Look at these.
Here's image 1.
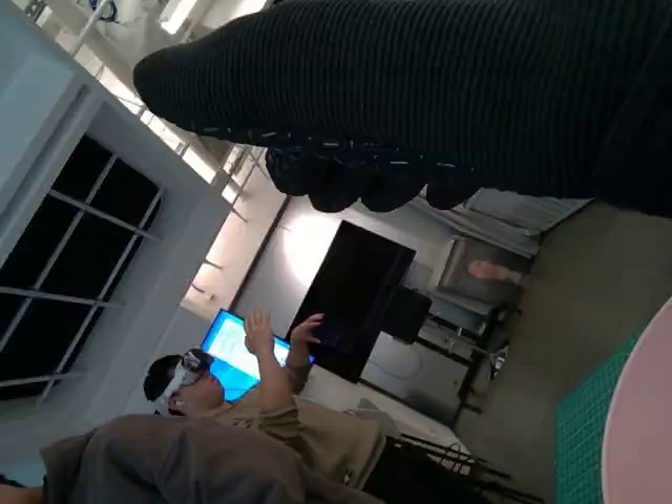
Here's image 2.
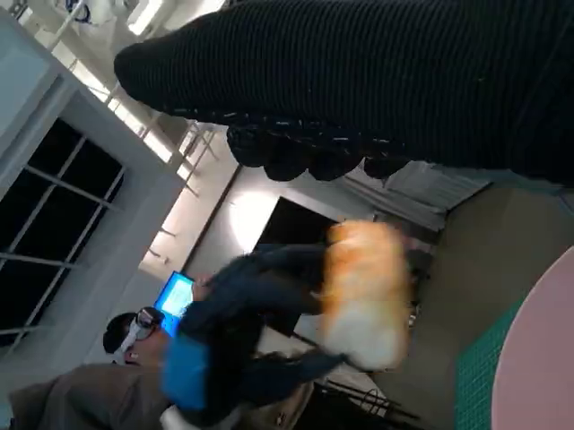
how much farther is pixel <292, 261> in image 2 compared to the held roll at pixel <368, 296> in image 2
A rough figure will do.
47 mm
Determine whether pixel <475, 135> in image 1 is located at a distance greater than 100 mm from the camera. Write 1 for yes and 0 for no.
0
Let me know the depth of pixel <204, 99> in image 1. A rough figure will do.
85 mm
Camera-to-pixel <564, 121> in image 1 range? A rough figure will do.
62 mm
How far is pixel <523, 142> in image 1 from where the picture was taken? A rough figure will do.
66 mm
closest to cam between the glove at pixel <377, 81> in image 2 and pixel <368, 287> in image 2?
the glove at pixel <377, 81> in image 2
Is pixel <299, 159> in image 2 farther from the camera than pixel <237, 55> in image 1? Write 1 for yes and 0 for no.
1
